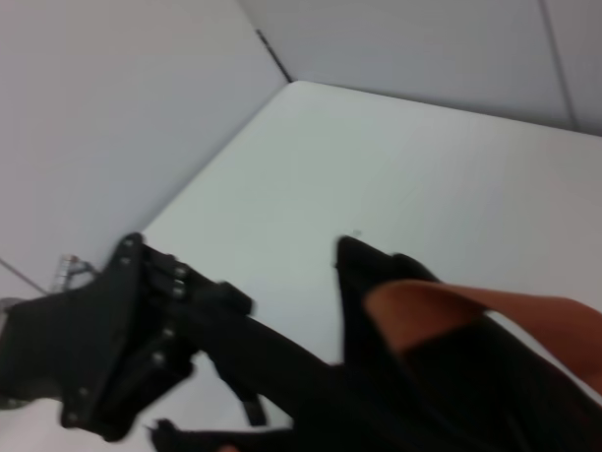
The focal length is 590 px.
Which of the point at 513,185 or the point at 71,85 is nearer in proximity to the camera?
the point at 513,185

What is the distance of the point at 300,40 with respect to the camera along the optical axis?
0.70m

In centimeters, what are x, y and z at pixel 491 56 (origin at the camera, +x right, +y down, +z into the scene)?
(15.7, -13.9, 49.4)

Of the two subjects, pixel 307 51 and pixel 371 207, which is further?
pixel 307 51

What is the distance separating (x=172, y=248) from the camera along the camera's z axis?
66.6 cm

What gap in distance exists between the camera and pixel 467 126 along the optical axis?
54.9 cm

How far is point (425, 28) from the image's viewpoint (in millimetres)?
525

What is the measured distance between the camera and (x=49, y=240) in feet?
2.26

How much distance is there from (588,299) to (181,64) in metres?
0.52

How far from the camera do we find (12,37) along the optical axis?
602mm

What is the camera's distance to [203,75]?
73.2 centimetres

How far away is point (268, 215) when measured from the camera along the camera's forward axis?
2.024ft

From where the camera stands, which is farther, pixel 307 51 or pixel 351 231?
pixel 307 51

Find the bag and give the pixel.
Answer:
[446,407]

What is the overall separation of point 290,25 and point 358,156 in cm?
19.1

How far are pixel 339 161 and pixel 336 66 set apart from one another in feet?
0.45

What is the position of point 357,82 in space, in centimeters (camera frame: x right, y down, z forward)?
(6.4, -16.4, 68.0)

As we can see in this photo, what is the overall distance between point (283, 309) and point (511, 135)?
0.808 ft
